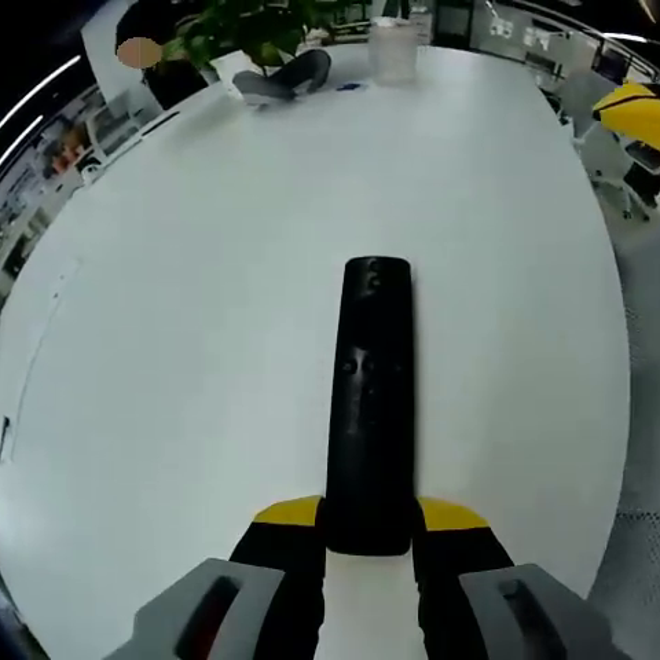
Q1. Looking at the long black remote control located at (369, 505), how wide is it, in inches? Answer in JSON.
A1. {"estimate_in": 1.4}

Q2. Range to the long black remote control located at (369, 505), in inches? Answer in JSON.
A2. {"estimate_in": 4.1}

